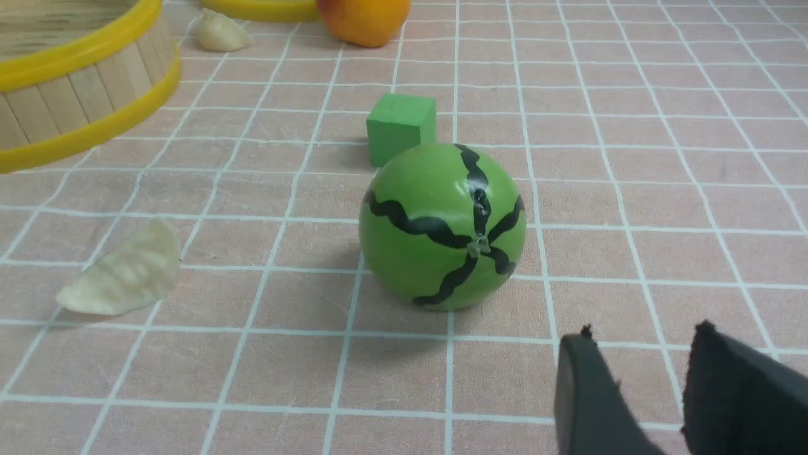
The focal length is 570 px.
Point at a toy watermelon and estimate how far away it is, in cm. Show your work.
Pixel: (442, 218)
Opposite edges: (365, 194), (520, 257)
Apparent size = sqrt((520 - 365)^2 + (257 - 194)^2) = 167 px
Physical size ≈ 7.1 cm
Depth = focal length * physical size / apparent size = 570 * 7.1 / 167 = 24.2 cm
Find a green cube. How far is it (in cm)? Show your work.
Pixel: (402, 119)
Opposite edges: (367, 130), (436, 129)
Apparent size = sqrt((436 - 367)^2 + (130 - 129)^2) = 69 px
Physical size ≈ 4.3 cm
Depth = focal length * physical size / apparent size = 570 * 4.3 / 69 = 35.5 cm
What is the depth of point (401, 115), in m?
0.34
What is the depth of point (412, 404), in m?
0.24
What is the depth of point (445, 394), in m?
0.24
